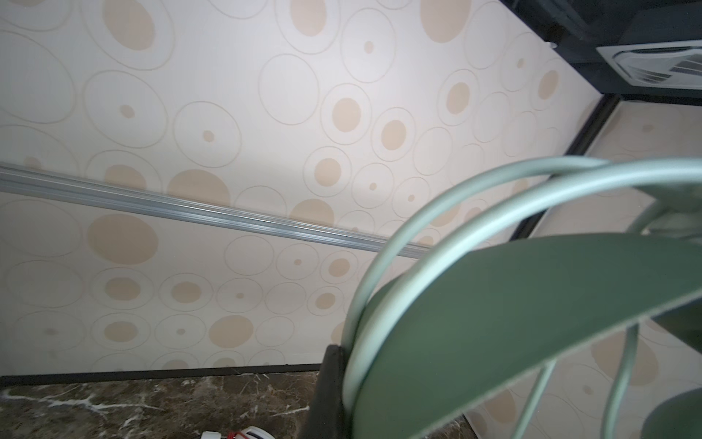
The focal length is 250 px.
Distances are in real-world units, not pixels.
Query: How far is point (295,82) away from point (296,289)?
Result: 0.450 m
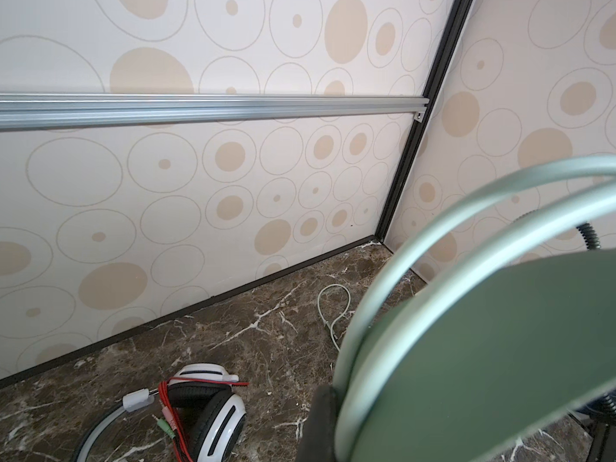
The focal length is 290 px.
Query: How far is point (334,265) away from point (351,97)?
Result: 0.433 m
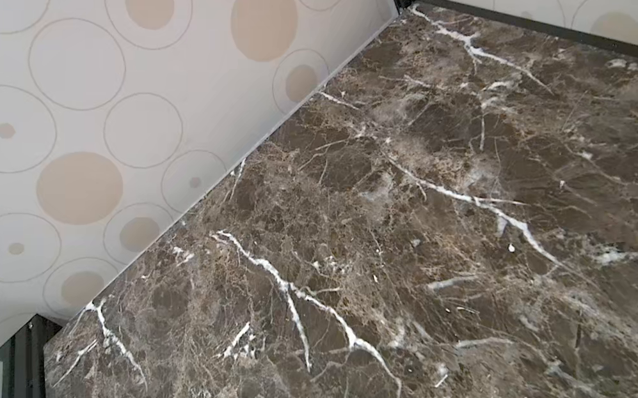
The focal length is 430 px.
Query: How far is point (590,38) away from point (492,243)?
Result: 0.261 m
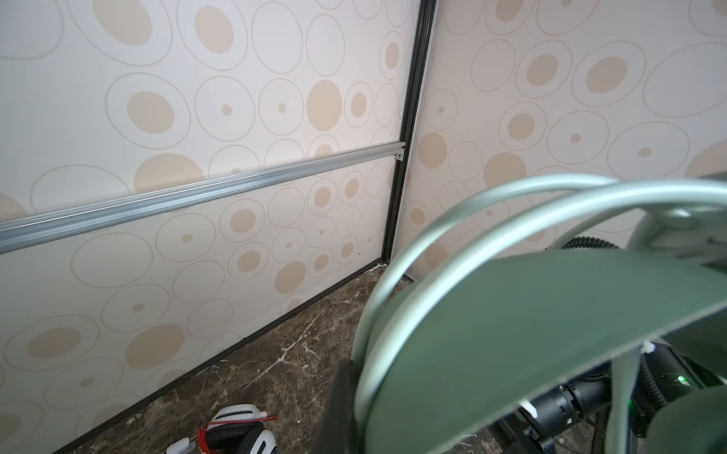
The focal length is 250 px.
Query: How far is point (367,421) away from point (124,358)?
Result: 0.699 m
